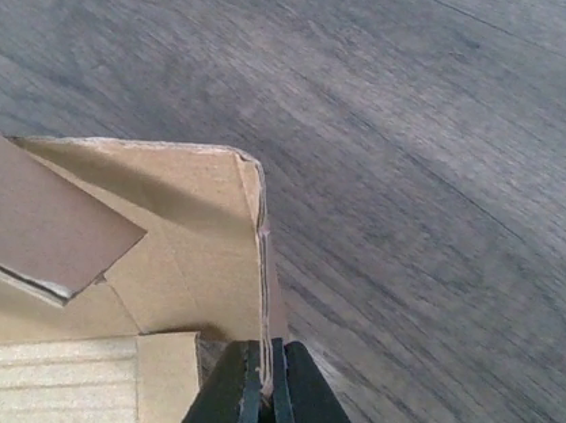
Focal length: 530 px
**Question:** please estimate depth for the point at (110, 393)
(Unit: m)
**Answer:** The depth is 0.164 m.

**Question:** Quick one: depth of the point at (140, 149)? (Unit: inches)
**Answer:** It's roughly 4.0 in from the lens.

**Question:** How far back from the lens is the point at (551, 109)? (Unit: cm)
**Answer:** 21.5 cm from the camera.

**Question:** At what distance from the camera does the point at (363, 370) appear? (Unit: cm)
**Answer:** Looks like 18.1 cm.

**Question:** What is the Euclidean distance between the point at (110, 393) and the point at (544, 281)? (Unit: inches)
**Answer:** ~5.9 in

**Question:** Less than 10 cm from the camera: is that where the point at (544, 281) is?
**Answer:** no

